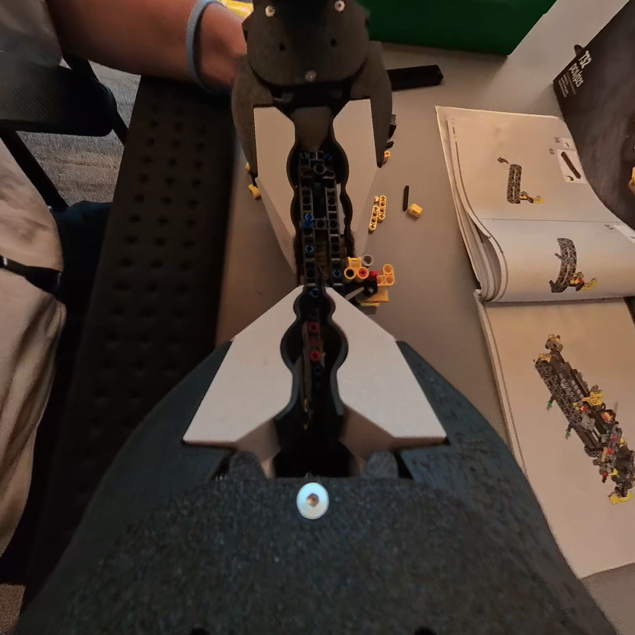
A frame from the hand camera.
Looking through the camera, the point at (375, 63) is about 16.2 cm away.
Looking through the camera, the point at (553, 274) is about 26.6 cm away.
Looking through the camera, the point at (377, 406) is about 7.2 cm away.
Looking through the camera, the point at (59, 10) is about 23.0 cm away.
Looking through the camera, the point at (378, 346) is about 9.3 cm away.
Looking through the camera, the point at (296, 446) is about 11.7 cm away.
